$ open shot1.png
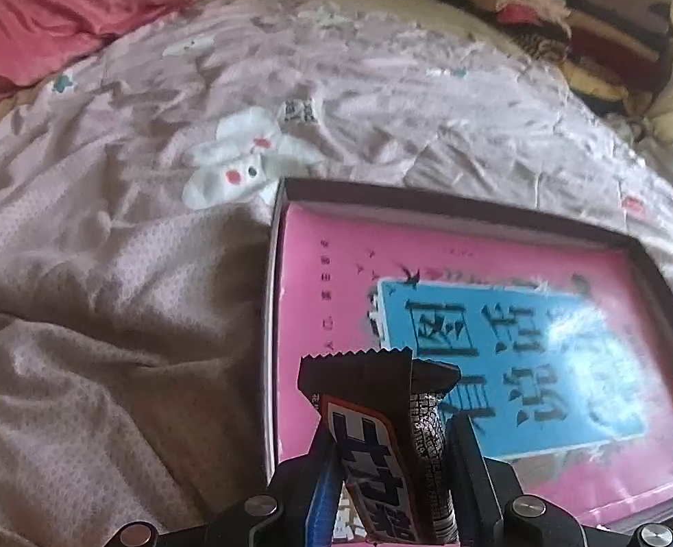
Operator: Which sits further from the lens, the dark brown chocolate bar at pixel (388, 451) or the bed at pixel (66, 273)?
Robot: The bed.
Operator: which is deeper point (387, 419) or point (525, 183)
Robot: Point (525, 183).
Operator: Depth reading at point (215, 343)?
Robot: 0.182 m.
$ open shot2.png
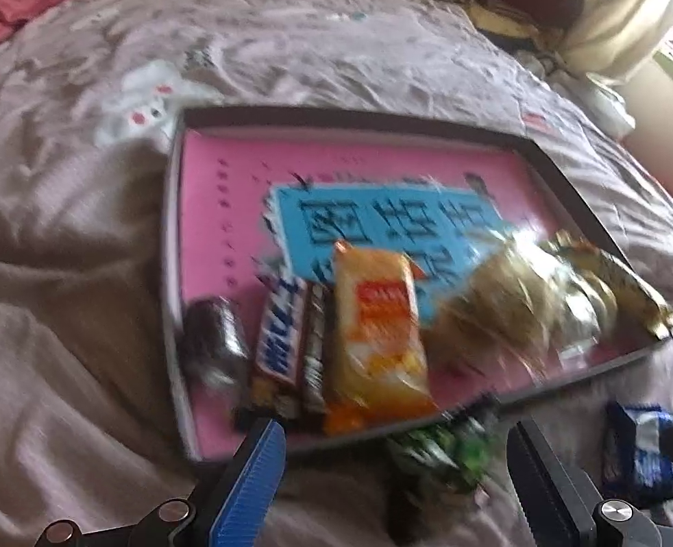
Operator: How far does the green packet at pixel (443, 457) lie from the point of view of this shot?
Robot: 0.138 m.
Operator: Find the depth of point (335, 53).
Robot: 0.483 m.
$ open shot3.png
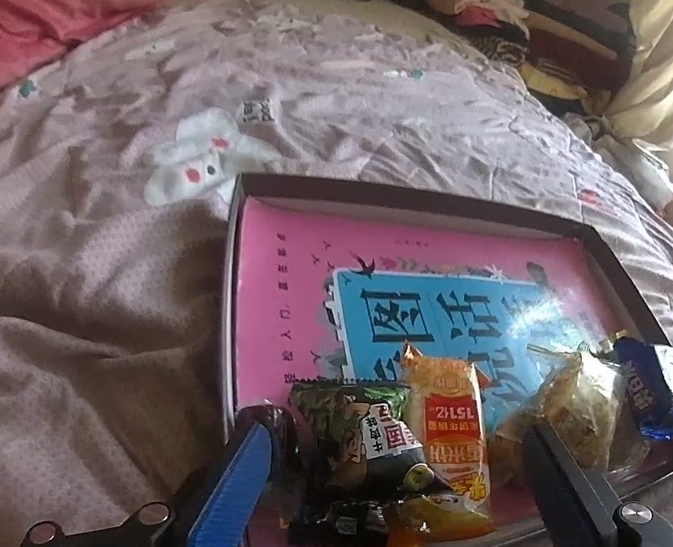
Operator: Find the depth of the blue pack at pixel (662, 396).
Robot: 0.163 m.
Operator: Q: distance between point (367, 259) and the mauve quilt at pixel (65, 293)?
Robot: 0.178 m.
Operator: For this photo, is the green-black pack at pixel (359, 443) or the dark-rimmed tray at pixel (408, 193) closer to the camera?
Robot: The green-black pack.
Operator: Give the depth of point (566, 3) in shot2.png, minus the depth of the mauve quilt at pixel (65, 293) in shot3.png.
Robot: 1.222 m.
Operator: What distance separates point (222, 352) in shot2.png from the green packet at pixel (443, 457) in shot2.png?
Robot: 0.093 m.
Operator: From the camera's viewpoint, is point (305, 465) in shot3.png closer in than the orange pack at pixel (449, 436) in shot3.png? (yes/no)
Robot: Yes.
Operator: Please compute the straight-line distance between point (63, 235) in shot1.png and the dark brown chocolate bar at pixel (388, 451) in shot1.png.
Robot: 0.228 m.
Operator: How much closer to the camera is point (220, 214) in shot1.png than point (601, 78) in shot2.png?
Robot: 0.992 m.
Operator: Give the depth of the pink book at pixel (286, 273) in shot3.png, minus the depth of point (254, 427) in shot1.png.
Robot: 0.074 m.
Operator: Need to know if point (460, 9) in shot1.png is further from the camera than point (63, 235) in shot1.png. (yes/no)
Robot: Yes.
